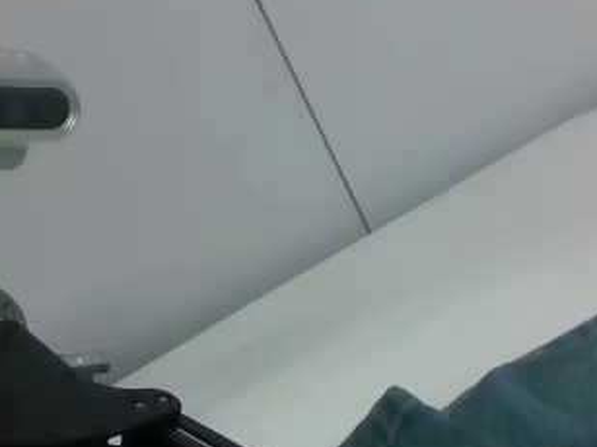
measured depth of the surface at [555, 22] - 0.895 meters
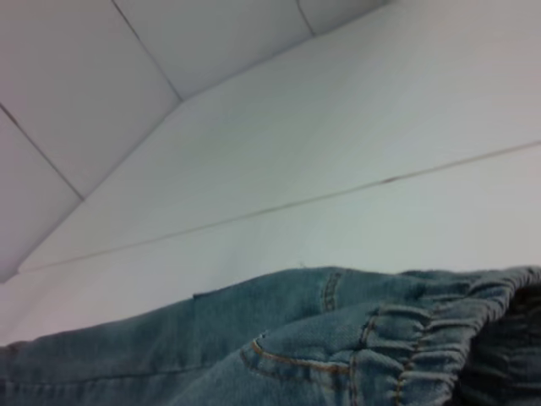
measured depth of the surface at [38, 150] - 0.928 meters
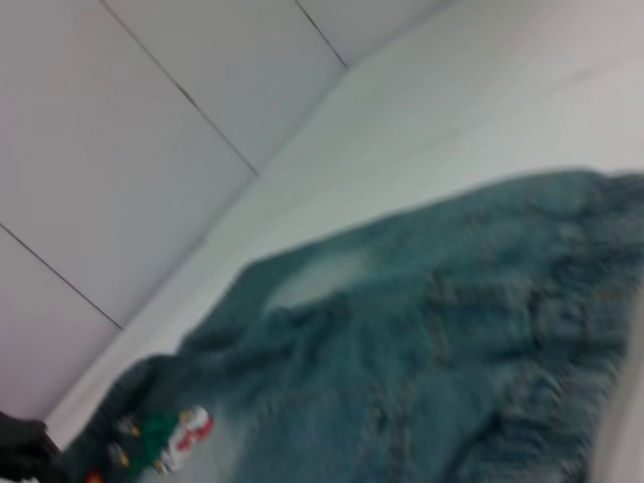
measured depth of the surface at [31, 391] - 0.874 meters
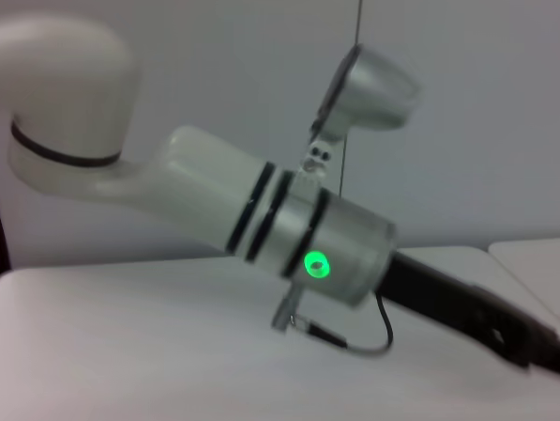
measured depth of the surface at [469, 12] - 0.605 meters
